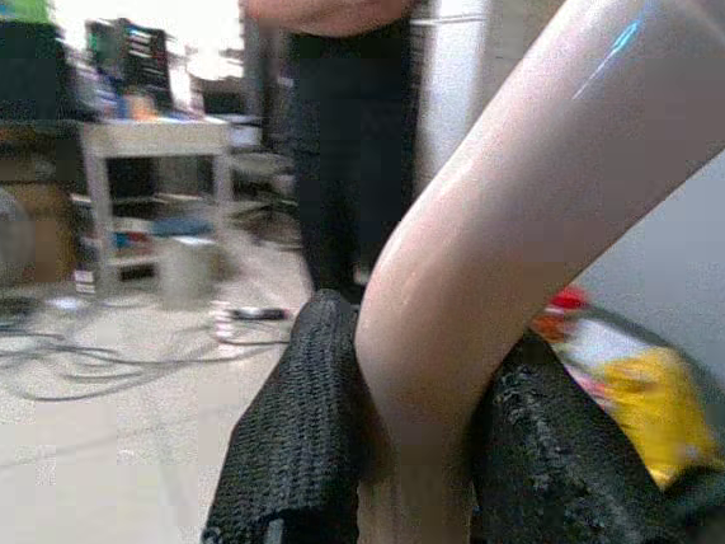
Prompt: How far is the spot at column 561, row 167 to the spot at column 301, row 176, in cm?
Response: 124.6 cm.

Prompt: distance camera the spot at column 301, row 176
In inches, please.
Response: 50.2 in.

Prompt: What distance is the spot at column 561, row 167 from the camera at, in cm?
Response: 6.1 cm.

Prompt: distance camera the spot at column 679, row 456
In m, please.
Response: 0.656 m.

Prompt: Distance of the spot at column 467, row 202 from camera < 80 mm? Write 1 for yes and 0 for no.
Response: 1

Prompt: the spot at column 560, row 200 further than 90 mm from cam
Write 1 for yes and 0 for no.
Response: 0

